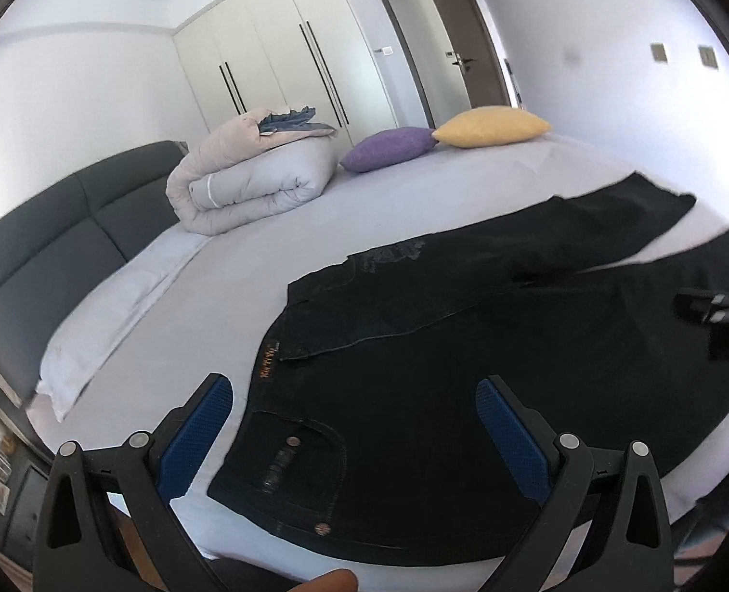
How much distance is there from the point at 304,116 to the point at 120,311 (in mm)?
1174

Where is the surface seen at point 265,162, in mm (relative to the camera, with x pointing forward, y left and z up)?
(1015, 377, 511)

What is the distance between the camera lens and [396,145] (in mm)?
1056

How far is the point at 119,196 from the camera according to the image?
1.263 meters

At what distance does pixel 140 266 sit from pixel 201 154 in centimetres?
56.6

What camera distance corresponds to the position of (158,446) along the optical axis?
0.202 feet

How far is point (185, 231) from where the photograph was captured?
1.286 m

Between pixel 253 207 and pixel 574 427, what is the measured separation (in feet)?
3.928

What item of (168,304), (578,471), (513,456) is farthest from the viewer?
(168,304)

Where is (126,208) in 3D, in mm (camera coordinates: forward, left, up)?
(1308, 1434, 528)

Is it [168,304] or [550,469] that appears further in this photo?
[168,304]

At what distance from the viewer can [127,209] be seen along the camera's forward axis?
1.315 m

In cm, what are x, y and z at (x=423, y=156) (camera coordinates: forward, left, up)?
(109.8, -24.3, 56.8)

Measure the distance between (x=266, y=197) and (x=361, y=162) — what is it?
400 mm

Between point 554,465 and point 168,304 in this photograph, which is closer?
point 554,465

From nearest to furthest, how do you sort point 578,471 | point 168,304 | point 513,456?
point 578,471
point 513,456
point 168,304

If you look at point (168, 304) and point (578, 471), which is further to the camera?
point (168, 304)

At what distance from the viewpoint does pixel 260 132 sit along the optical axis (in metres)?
1.012

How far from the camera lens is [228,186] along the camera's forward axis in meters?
1.055

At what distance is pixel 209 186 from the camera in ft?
3.541

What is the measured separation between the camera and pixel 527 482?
2.62 inches

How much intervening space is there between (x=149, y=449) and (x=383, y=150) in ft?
3.897

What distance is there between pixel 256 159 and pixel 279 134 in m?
0.141
